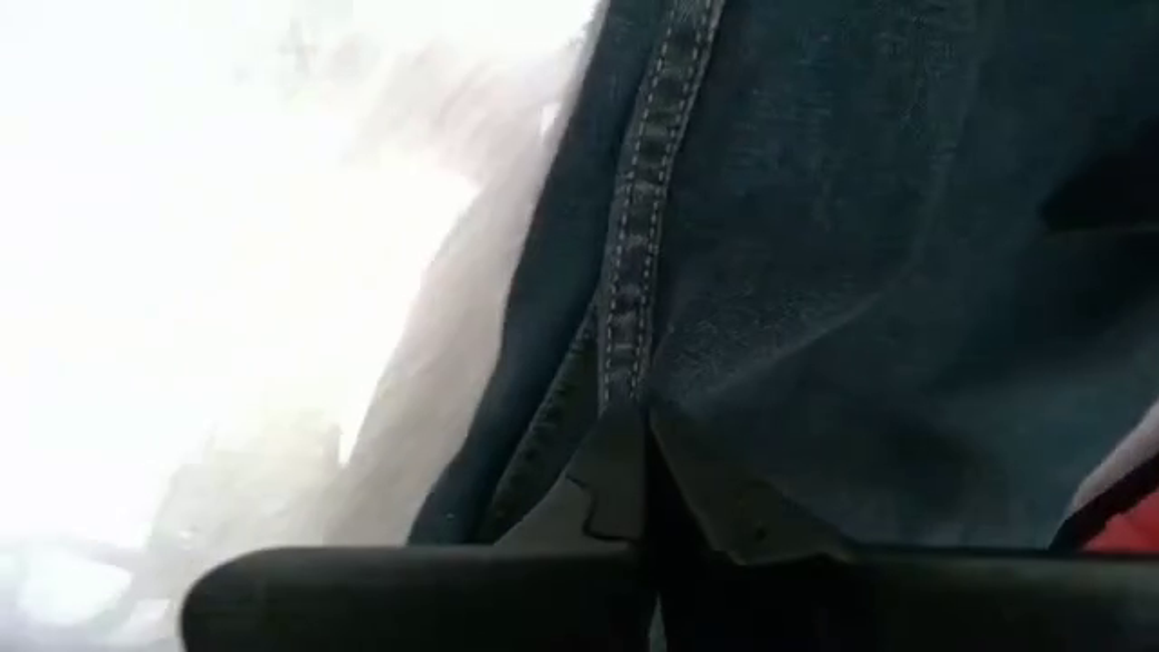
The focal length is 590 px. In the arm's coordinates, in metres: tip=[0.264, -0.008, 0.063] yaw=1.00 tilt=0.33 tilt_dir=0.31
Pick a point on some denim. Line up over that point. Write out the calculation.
Denim: at (826, 268)
Spot straight below the gripper: (576, 305)
Error right in the picture ~ 0.068 m
Error up in the picture ~ 0.003 m
Picture right, in the arm's axes = (cos(yaw), sin(yaw)) = (cos(1.00), sin(1.00)) = (0.540, 0.841)
Picture up, in the arm's axes = (-sin(yaw), cos(yaw)) = (-0.841, 0.540)
Move = error right * picture right + error up * picture up = 0.068 * (0.540, 0.841) + 0.003 * (-0.841, 0.540) = (0.034, 0.059) m
Target = tip + move = (0.264, -0.008) + (0.034, 0.059) = (0.298, 0.051) m
Distance to move = sqrt(0.034**2 + 0.059**2) = 0.068 m
Lined up already (within 0.02 m)? 0.068 >= 0.02, so no
